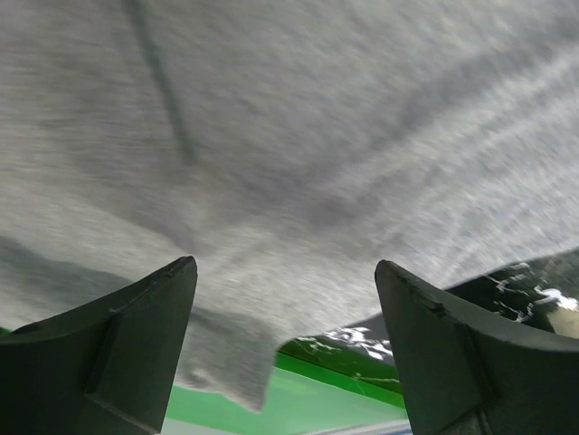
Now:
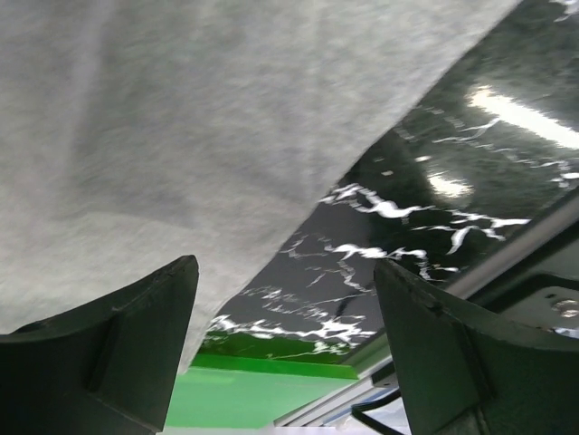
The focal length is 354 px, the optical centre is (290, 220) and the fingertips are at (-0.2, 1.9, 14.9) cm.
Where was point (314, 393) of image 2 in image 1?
[376, 418]
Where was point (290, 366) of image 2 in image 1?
[370, 389]
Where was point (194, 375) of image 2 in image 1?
[288, 382]
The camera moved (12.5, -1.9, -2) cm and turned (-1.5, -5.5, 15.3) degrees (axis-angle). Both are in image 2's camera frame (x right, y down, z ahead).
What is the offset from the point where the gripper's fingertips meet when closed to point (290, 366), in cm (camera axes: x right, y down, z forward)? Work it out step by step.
Match in image 1: (370, 389)
Lens distortion: small
With the camera's turn undone = (370, 389) rotated by (1.5, 5.5, -15.3) degrees = (447, 351)
Parallax in x = 447 − 290 = 157 px
Pixels from centre = 447 − 290 = 157 px
Depth = (focal length × move right − pixels from centre × move ahead) / parallax = (354 × 12.5 − 157 × (-2)) / 157 = (4425 − (-314)) / 157 = 4739 / 157 = 30.2 cm
Right of the camera = (x − centre x) × depth / focal length = (290 − 290) × 30.2 / 354 = 0.0 cm
Down from the camera = (y − centre y) × depth / focal length = (366 − 220) × 30.2 / 354 = 12.5 cm
Offset = (right, down, depth) − fingertips = (0.0, 12.5, 30.2) − (-0.2, 1.9, 14.9) = (0.2, 10.6, 15.3) cm
Between the fingers? no
